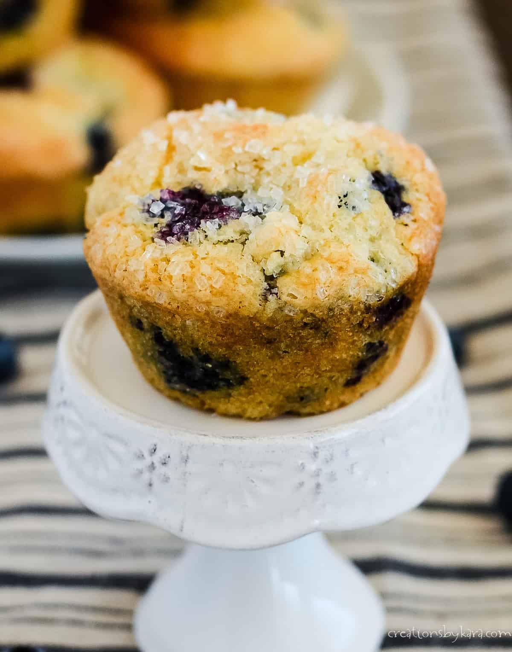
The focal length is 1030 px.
The distance from the camera to the blueberry muffin located at (264, 256) is 7.6 inches.
Of the spot at pixel (363, 542) and the baked blueberry located at (193, 368), the camera is closer to the baked blueberry located at (193, 368).
The blueberry bursting through crust located at (191, 211) has a depth from the camera of 7.9 inches.
